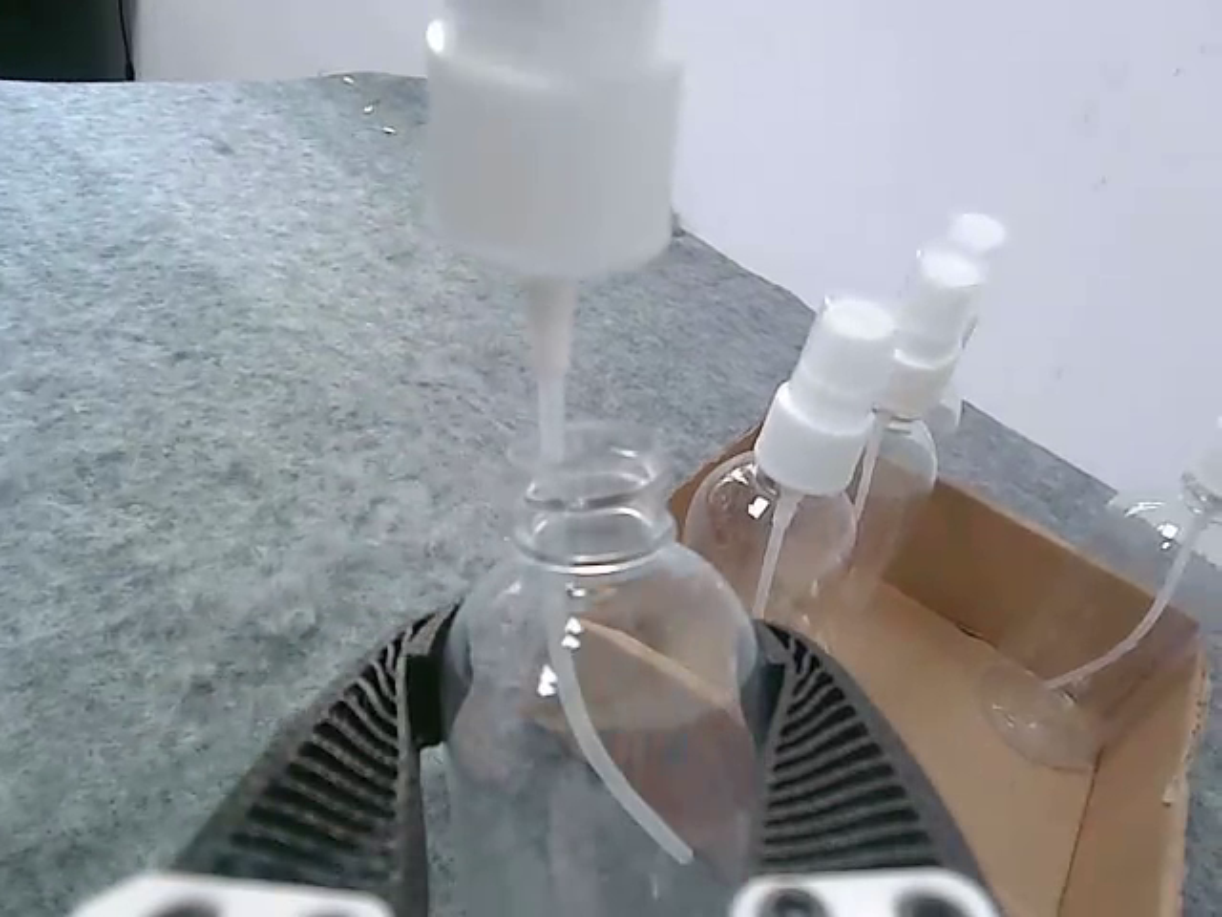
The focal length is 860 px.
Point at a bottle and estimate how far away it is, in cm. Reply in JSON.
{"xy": [600, 692], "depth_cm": 10.7}
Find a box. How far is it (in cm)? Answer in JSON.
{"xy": [1066, 845], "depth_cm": 26.0}
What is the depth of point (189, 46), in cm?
93.6
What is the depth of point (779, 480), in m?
0.194
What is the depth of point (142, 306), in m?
0.355
